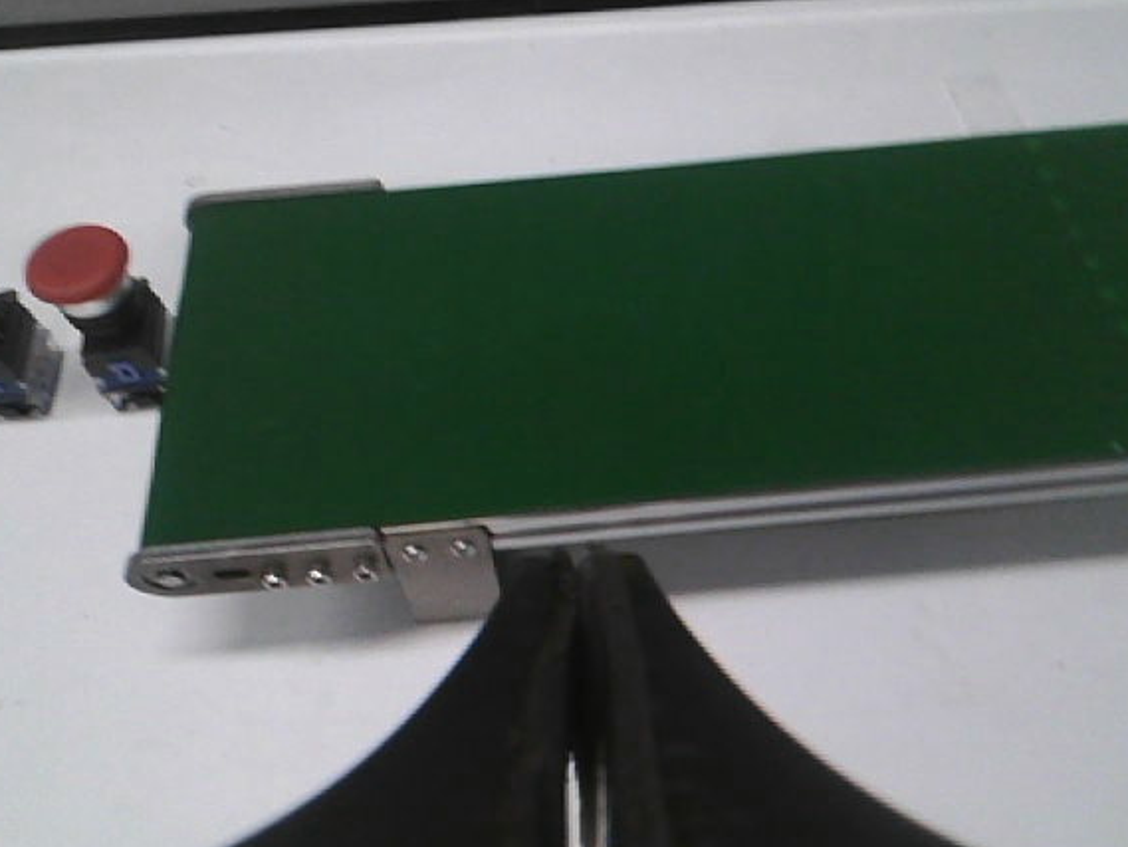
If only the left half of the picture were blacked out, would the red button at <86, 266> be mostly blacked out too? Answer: yes
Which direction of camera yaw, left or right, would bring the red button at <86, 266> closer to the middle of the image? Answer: left
